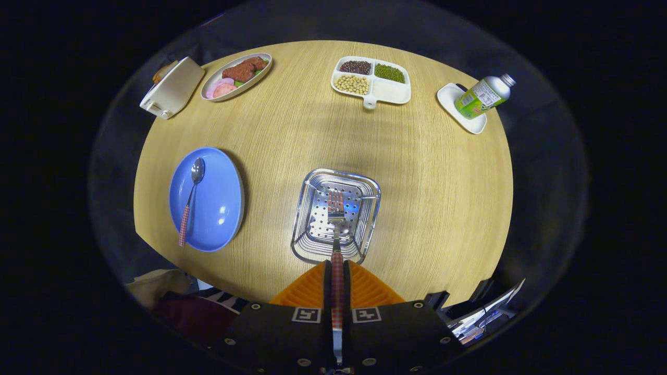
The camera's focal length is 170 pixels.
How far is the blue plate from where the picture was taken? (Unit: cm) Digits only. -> 24.0
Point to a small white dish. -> <473, 126>
